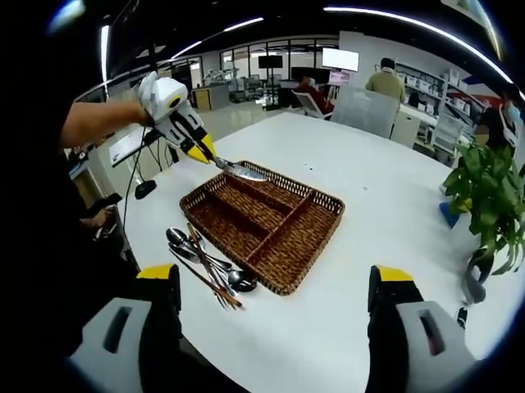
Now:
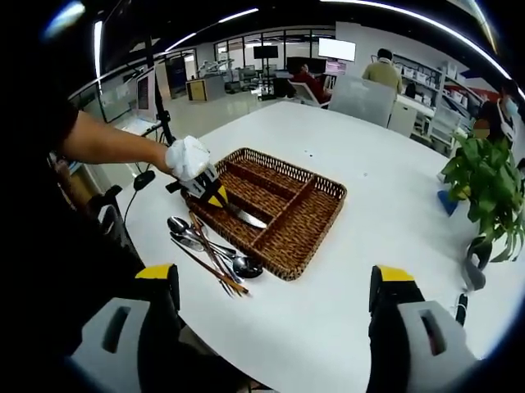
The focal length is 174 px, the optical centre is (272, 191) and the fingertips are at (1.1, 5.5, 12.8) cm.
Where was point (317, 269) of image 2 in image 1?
[313, 285]
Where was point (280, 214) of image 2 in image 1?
[276, 229]
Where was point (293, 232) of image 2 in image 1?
[289, 248]
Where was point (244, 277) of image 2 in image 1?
[238, 291]
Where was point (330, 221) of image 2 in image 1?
[326, 237]
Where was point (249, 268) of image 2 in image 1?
[243, 282]
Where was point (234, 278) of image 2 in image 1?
[229, 291]
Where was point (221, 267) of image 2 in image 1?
[216, 280]
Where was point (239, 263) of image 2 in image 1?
[233, 276]
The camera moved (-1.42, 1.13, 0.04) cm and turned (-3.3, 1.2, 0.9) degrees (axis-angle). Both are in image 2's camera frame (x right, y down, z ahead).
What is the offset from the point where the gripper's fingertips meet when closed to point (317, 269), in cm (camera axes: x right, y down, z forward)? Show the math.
Match in image 1: (313, 285)
Lens distortion: too large to triangulate
Depth ≈ 30.3 cm
Right of the camera ≈ 8.7 cm
Down from the camera ≈ 15.2 cm
From the fingertips = (right, down, depth) - fingertips = (8.7, 15.2, 30.3) - (1.1, 5.5, 12.8) = (7.6, 9.7, 17.5) cm
Would the fingertips close on that exact spot? no
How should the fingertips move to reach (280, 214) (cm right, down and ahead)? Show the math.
Match in image 1: (276, 229)
Lens distortion: small
With the camera's turn undone = (276, 229) rotated by (3.3, -1.2, -0.9) degrees = (273, 219)
Shift in x = 273 - 280 = -7 px, too small to triangulate
Depth ≈ 34.7 cm
Right of the camera = (x - centre x) · depth / focal length = (280 - 272) · 34.7 / 174 = 1.6 cm
Down from the camera = (y - centre y) · depth / focal length = (214 - 191) · 34.7 / 174 = 4.6 cm
From the fingertips = (right, down, depth) - fingertips = (1.6, 4.6, 34.7) - (1.1, 5.5, 12.8) = (0.5, -0.9, 21.9) cm
Would the fingertips close on that exact spot? no
